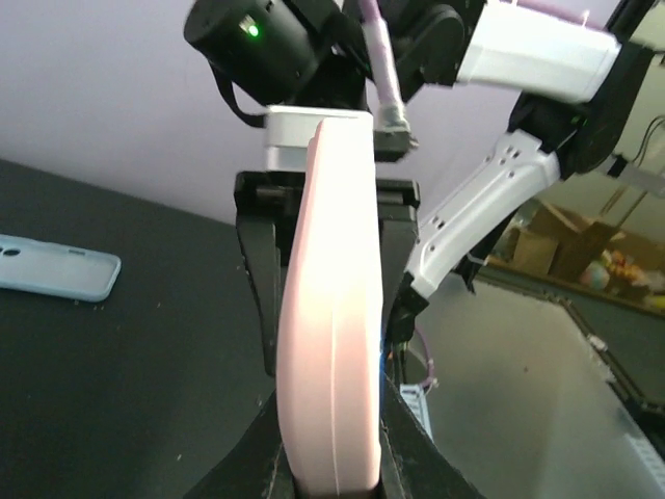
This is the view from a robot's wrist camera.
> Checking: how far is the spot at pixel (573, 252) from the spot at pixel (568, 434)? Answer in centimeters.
274
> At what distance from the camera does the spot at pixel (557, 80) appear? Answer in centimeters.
35
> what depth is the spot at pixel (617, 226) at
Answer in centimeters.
281
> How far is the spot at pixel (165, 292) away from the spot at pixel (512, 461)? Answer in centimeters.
47
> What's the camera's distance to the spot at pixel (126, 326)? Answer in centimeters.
45
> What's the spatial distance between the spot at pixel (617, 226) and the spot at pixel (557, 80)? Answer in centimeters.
304
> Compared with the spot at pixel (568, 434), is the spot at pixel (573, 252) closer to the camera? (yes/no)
no
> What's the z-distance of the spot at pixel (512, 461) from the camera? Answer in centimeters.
48
